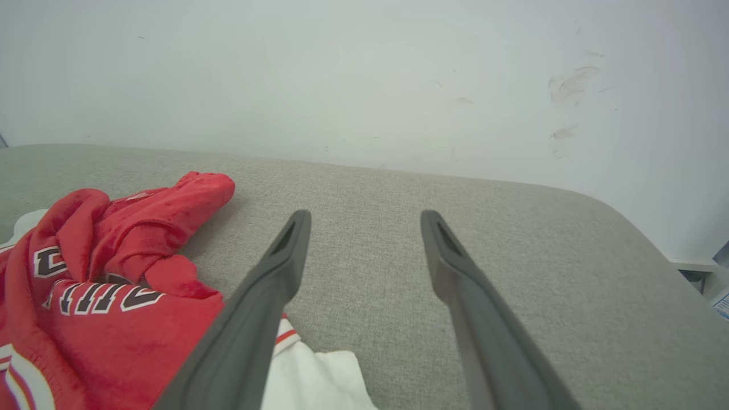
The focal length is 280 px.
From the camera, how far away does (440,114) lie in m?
0.55

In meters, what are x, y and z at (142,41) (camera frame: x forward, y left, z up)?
(0.549, 0.454, 0.331)

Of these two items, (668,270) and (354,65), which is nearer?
(668,270)

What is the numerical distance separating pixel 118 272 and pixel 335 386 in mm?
176

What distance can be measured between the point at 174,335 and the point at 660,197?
2.892 ft

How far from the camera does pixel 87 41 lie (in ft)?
1.85

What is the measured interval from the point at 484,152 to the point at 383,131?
21.8cm

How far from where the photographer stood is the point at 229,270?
0.787 feet

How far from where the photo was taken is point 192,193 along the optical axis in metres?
0.26

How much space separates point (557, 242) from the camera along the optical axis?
29.8cm

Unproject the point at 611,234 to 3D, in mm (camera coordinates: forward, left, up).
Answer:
(320, -294, -39)

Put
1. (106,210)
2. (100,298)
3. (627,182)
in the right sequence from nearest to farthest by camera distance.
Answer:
(100,298), (106,210), (627,182)

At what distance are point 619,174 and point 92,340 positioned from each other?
2.719ft

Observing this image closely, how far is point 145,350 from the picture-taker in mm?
159

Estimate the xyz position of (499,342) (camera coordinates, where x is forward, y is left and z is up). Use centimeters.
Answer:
(6.1, -3.0, -3.1)

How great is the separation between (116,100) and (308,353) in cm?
79.1

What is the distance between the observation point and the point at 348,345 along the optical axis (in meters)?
0.19

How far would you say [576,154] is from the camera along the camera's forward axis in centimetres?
55.7

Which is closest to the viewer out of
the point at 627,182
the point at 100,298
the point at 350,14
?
the point at 100,298

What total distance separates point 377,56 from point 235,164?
319mm

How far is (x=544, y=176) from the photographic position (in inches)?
23.36

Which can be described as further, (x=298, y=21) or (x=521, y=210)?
(x=298, y=21)

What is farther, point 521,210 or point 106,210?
point 521,210
